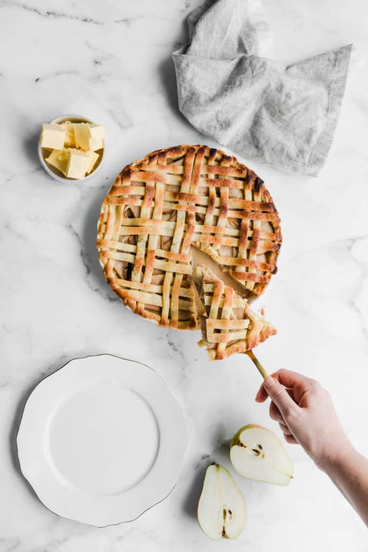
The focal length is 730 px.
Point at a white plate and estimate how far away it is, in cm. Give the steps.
Location: (101, 440)
Endpoints: (47, 506), (156, 374)
Apparent size = √((156 − 47)² + (506 − 374)²) = 171 px
True size ≈ 23.2 cm
Depth = focal length × true size / apparent size = 730 × 23.2 / 171 = 99.0 cm
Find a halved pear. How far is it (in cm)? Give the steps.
Location: (221, 505)
Endpoints: (216, 463), (225, 538)
Apparent size = √((225 − 216)² + (538 − 463)²) = 76 px
True size ≈ 10.1 cm
Depth = focal length × true size / apparent size = 730 × 10.1 / 76 = 97.0 cm
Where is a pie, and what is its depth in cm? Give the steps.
Location: (184, 221)
Endpoints: (103, 269), (267, 190)
Apparent size = √((267 − 103)² + (269 − 190)²) = 182 px
True size ≈ 23.6 cm
Depth = focal length × true size / apparent size = 730 × 23.6 / 182 = 94.7 cm
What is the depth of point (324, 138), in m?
1.001
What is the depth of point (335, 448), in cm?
89.0
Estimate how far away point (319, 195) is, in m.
1.034
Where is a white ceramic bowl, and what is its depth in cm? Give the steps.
Location: (47, 152)
Endpoints: (60, 181), (78, 115)
Apparent size = √((78 − 60)² + (181 − 115)²) = 68 px
True size ≈ 9.0 cm
Depth = focal length × true size / apparent size = 730 × 9.0 / 68 = 96.6 cm
